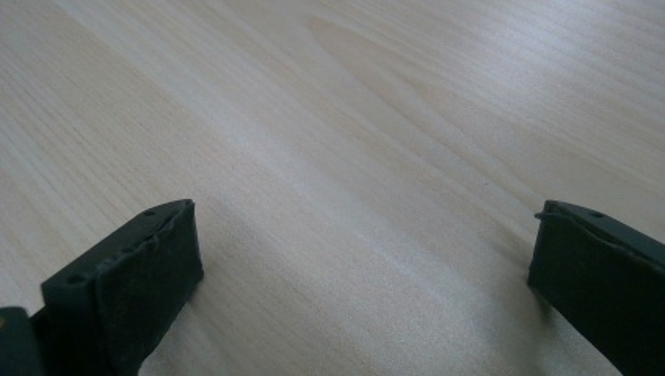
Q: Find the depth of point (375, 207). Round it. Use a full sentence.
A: In camera coordinates, point (375, 207) has a depth of 4 inches.
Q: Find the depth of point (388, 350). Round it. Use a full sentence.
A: In camera coordinates, point (388, 350) has a depth of 4 inches.
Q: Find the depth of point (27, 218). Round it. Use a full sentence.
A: In camera coordinates, point (27, 218) has a depth of 4 inches.
